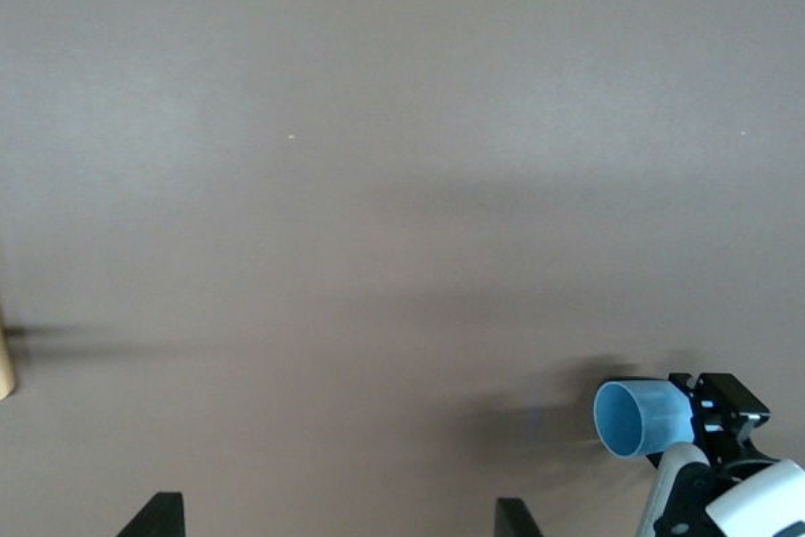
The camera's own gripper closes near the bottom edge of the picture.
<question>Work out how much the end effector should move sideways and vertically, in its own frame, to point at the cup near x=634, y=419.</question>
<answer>Shift 259mm to the right and 55mm down.</answer>
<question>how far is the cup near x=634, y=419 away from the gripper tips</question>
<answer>426mm, roughly.</answer>
